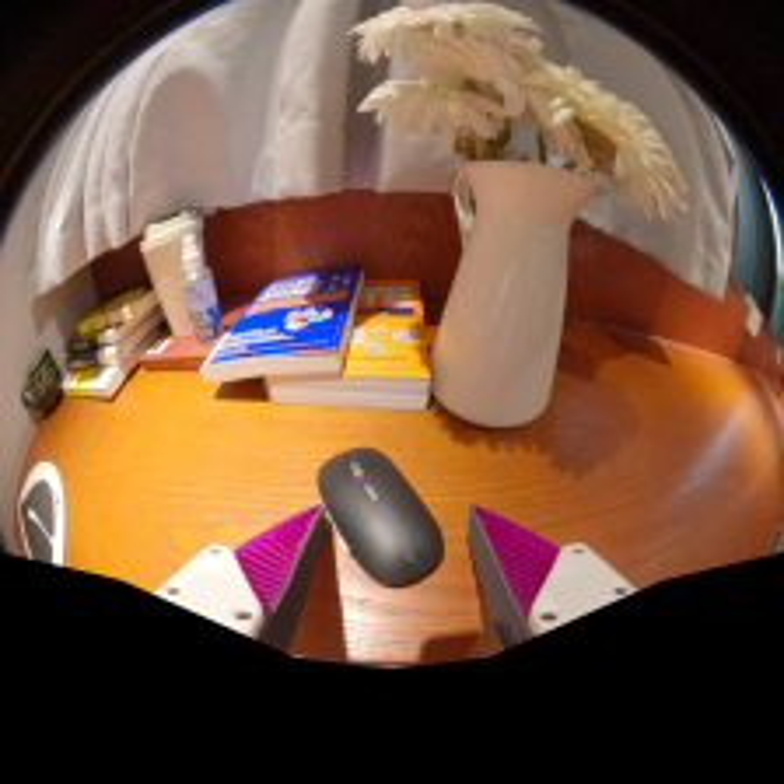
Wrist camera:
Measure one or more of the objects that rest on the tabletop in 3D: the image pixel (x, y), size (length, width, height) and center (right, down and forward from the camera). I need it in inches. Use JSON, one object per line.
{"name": "black computer mouse", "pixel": [376, 512], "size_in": [3.9, 2.2, 1.1], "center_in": [-0.4, 3.3, 7.4]}

